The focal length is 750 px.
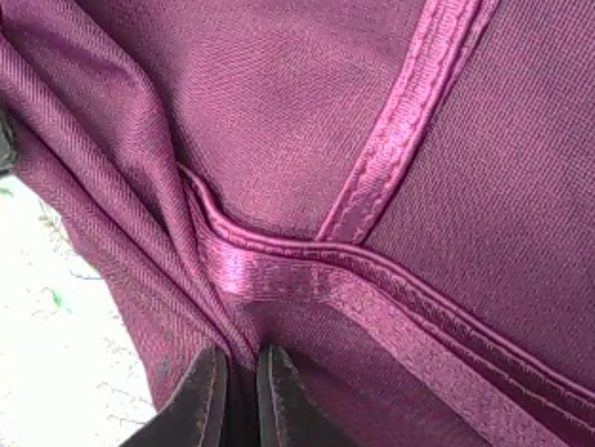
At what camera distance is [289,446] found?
91 mm

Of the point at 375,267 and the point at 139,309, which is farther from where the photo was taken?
the point at 139,309

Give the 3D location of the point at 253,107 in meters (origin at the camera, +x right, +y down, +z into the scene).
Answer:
(-0.008, -0.022, 0.141)

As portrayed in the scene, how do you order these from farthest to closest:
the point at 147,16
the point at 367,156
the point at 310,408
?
the point at 147,16 > the point at 367,156 > the point at 310,408

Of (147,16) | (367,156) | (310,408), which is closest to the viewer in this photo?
(310,408)

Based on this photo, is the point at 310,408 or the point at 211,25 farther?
the point at 211,25

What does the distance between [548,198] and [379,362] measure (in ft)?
0.139

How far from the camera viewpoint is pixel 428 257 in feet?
0.417

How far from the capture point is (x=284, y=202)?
138mm

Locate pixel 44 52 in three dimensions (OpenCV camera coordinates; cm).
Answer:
(-5.4, -3.6, 15.8)

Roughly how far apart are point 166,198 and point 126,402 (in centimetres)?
7.0

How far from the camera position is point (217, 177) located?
0.483 feet

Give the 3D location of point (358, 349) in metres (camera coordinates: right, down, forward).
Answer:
(0.011, 0.023, 0.137)

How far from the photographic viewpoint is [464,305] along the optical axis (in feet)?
0.410

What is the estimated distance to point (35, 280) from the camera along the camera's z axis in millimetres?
208

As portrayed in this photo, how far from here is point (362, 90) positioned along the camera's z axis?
128 millimetres

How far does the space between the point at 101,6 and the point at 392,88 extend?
2.81 inches

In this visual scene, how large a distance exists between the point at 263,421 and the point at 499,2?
0.069 meters

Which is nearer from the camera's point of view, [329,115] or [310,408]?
[310,408]

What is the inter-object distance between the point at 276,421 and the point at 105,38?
0.090m

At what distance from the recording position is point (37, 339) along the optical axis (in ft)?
0.699

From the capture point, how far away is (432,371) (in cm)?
12.9

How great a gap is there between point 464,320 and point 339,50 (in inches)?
1.97
